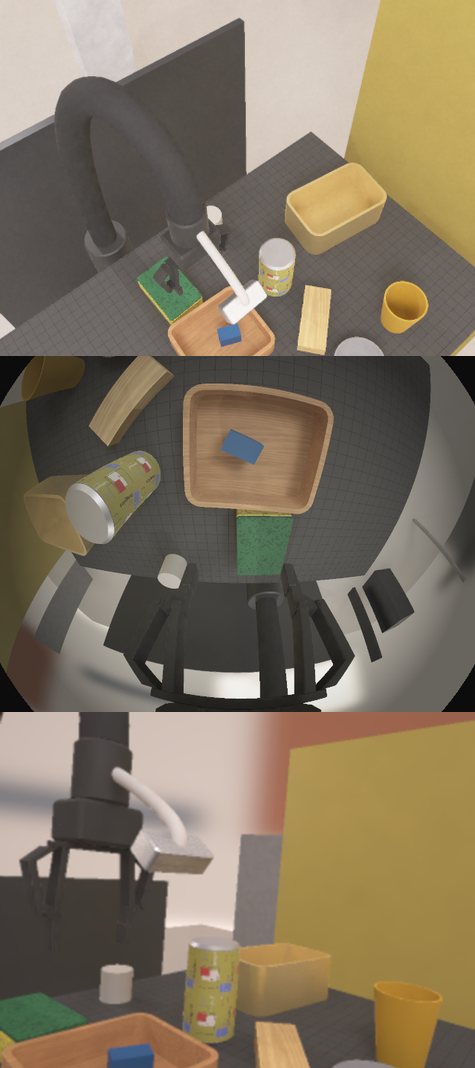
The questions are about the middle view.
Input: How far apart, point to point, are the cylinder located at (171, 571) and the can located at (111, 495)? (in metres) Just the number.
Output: 0.185
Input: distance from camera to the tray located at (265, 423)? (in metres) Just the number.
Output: 0.167
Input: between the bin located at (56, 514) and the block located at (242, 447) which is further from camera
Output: bin
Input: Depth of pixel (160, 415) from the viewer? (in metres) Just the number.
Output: 0.157
